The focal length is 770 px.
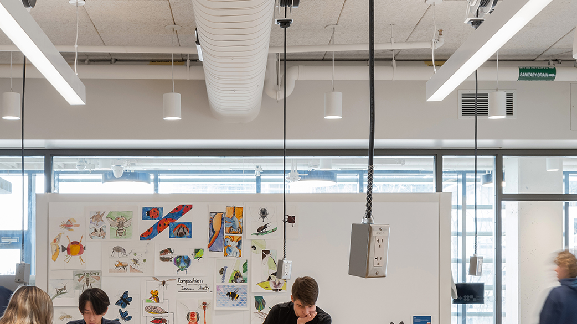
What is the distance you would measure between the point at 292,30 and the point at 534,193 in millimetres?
3131

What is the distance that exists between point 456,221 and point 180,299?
9.27ft

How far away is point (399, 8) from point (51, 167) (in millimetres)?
3718

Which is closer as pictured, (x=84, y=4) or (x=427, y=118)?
(x=84, y=4)

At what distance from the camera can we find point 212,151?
24.7ft

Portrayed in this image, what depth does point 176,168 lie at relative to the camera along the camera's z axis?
24.8 feet

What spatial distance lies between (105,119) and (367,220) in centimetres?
504

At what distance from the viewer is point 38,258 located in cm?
673

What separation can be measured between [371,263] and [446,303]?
4.62 m

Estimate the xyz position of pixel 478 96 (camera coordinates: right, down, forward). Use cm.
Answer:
(173, -59, 728)

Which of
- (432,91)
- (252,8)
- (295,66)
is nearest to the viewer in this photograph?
(252,8)

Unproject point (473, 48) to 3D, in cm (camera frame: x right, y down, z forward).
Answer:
(95, -58, 413)

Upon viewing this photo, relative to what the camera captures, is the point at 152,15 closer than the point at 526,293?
Yes

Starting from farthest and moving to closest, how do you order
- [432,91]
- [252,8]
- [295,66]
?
1. [295,66]
2. [432,91]
3. [252,8]

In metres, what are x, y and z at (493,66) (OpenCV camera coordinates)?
(1.82, -0.84, 7.13)

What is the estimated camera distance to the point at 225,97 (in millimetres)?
6181

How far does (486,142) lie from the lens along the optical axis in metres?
7.51

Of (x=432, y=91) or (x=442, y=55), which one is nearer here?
(x=432, y=91)

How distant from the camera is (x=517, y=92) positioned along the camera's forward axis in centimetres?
746

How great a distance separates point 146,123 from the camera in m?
7.15

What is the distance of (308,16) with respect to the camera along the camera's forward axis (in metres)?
5.91

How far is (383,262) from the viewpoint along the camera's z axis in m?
2.63

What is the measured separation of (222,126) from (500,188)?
2.81 meters
